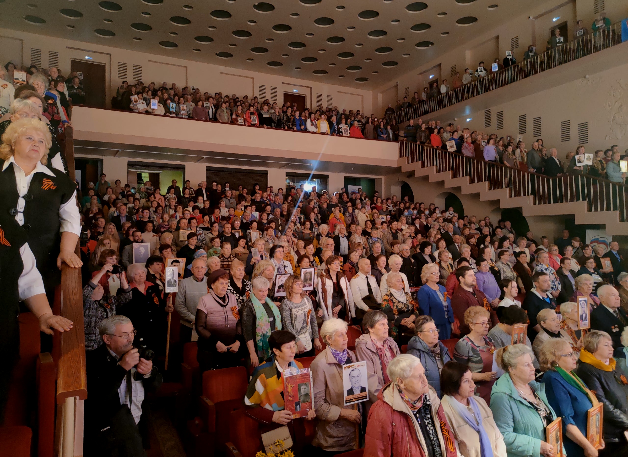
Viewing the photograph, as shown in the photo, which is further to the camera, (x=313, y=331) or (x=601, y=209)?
(x=601, y=209)

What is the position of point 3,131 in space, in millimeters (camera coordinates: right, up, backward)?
(-1649, 515, -2273)

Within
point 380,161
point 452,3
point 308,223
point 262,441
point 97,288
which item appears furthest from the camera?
point 380,161

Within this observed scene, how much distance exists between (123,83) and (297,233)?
738cm

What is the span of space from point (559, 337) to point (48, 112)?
5.13 m

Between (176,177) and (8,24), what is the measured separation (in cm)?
618

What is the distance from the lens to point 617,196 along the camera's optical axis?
8.51m

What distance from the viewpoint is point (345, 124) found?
1395cm

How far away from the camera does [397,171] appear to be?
51.3ft

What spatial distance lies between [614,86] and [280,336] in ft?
37.0

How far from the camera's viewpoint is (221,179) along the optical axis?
14289 millimetres

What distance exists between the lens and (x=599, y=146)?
10.6 meters

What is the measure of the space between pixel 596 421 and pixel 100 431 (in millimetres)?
3074

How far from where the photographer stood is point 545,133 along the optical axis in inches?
469

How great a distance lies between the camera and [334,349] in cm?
290

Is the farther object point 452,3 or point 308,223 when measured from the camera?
point 452,3

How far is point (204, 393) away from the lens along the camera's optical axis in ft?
9.91

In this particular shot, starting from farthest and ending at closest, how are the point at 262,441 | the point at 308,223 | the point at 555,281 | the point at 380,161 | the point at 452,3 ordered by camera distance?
the point at 380,161, the point at 452,3, the point at 308,223, the point at 555,281, the point at 262,441

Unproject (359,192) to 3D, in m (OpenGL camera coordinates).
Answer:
(1.47, 1.18, -14.01)

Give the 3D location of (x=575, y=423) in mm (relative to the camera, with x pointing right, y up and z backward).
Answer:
(1768, -1319, -2891)

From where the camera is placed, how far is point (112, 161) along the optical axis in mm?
12445

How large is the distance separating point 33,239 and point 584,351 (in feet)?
12.2
